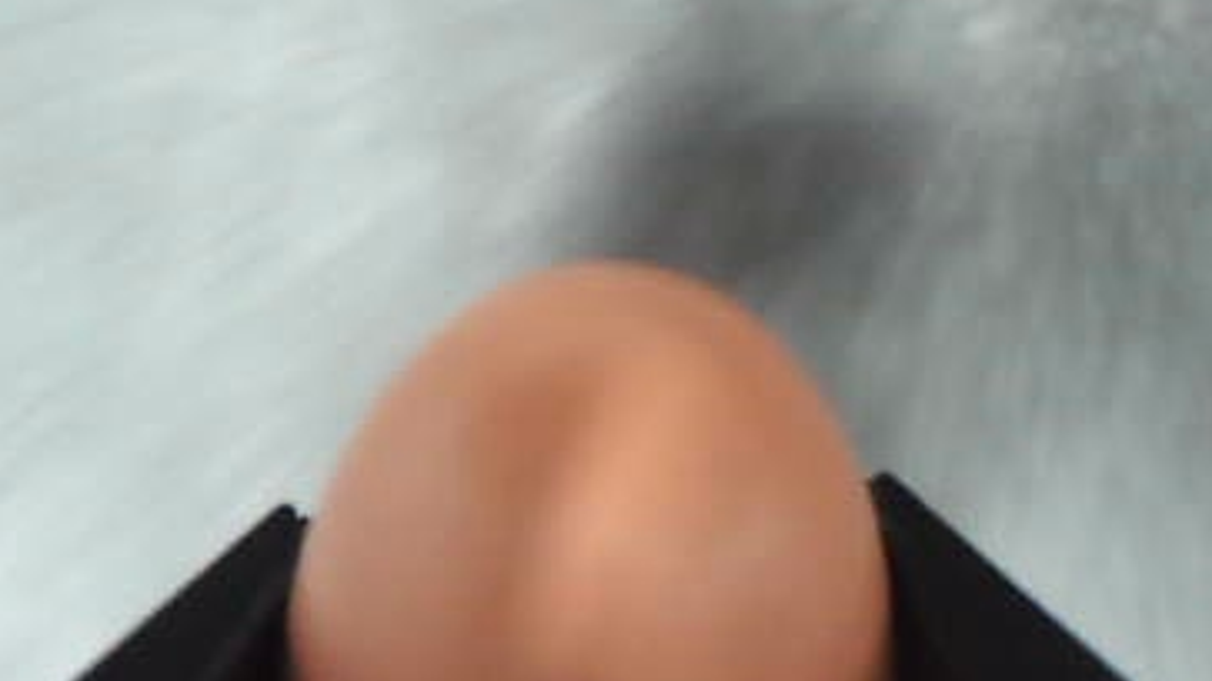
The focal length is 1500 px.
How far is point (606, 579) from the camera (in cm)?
8.9
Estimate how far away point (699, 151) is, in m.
0.147
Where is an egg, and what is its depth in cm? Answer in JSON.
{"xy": [592, 635], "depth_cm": 8.9}
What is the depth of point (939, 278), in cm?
14.2
